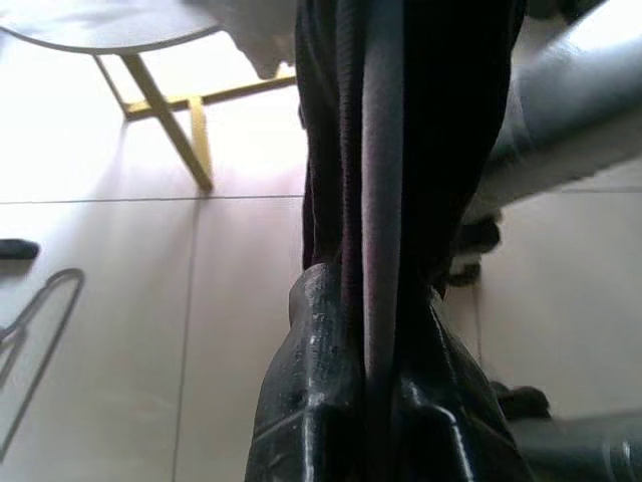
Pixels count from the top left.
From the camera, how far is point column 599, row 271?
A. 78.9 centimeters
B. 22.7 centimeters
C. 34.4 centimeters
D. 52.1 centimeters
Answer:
A
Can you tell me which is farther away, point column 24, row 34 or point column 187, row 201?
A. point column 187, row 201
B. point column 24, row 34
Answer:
A
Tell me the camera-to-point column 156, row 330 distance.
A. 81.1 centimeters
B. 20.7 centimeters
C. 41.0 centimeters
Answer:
A
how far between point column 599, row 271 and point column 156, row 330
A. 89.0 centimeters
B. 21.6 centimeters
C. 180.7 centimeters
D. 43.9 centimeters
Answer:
A
